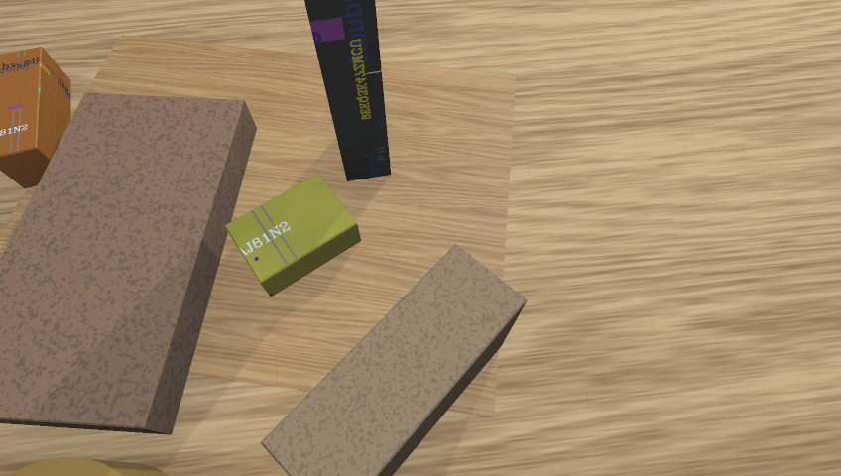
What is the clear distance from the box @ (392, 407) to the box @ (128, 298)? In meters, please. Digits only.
0.073
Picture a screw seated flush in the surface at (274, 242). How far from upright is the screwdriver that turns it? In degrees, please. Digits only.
0
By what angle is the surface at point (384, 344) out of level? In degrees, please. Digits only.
0
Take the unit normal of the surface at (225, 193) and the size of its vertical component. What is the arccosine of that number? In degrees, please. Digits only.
90
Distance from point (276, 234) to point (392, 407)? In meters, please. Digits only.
0.143
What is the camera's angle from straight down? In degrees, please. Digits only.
28
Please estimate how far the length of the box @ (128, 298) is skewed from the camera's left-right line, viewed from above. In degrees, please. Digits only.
86
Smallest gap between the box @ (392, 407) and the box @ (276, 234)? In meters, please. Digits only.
0.069
